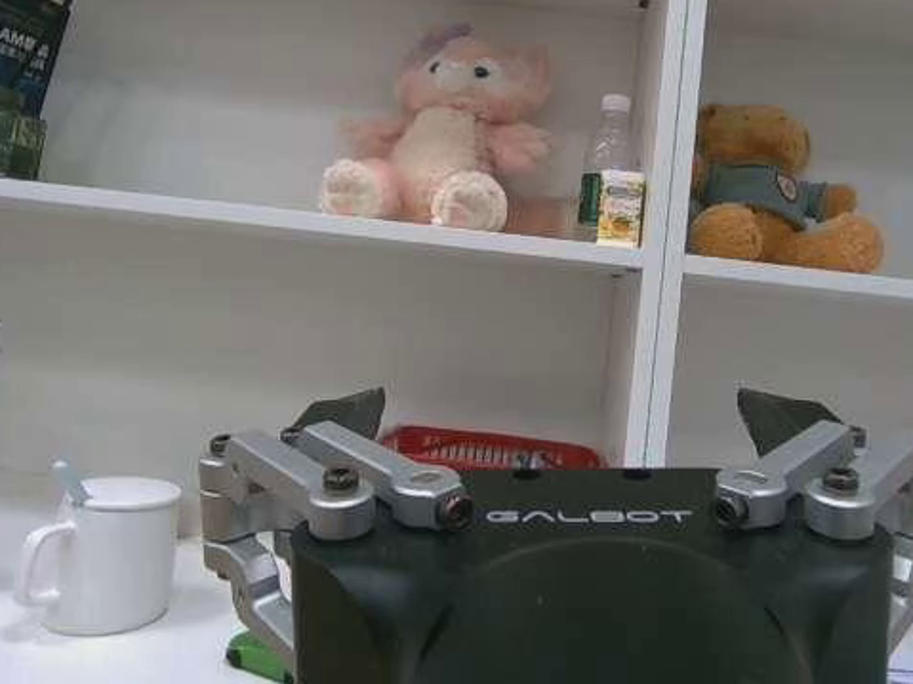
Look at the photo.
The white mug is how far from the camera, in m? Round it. Around 0.55 meters.
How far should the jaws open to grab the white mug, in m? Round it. Around 0.11 meters, I'd say.
